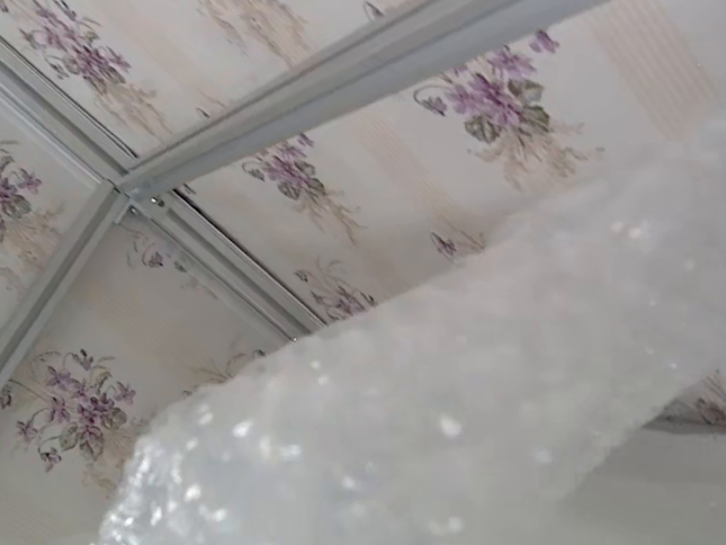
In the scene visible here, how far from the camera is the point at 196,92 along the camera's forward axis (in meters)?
0.62

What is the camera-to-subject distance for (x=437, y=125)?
51.3 cm

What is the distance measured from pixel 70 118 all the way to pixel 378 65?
38.7 centimetres

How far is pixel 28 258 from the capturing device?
2.353 ft

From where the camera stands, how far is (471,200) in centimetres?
56.2

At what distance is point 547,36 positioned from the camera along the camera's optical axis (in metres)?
0.42

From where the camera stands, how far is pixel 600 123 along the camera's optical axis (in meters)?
0.45

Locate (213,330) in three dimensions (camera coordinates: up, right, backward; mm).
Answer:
(-61, -173, -844)

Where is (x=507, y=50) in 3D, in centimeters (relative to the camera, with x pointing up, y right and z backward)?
(11.5, 7.6, -43.9)

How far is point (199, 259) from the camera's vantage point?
0.81 m

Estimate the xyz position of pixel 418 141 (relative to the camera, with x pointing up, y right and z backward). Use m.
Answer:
(0.084, 0.034, -0.536)

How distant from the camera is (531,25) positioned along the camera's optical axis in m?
0.40

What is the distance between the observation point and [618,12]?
0.39 m
